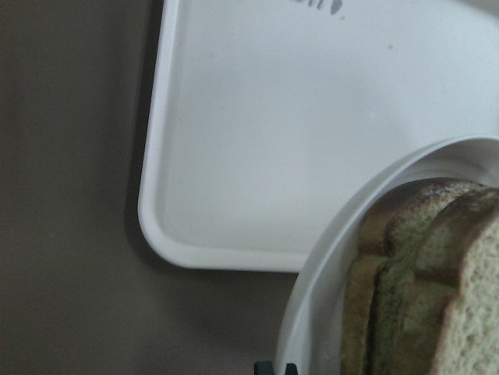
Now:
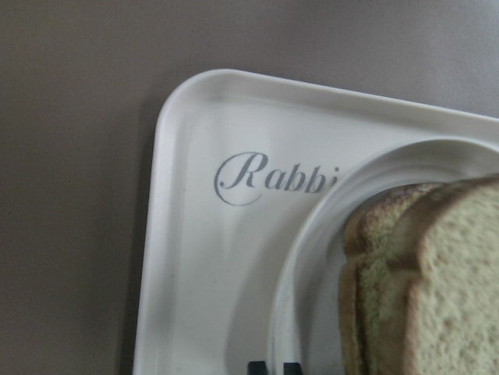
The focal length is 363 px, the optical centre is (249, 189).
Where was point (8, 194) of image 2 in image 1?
out of view
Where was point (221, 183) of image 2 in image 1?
out of view
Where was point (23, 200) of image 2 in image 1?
out of view
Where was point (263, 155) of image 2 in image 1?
out of view
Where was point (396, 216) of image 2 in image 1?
moved
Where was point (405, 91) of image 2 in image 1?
out of view
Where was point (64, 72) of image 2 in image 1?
out of view
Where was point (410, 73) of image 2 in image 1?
out of view
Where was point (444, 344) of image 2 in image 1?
moved
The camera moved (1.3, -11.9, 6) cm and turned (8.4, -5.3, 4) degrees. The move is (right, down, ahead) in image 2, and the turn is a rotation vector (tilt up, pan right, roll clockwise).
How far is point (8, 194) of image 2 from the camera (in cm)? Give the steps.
Match in image 1: out of view, so can't triangulate
Estimated depth ≈ 15.3 cm
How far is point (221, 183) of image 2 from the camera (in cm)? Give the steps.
Match in image 1: out of view, so can't triangulate
Estimated depth ≈ 17.8 cm
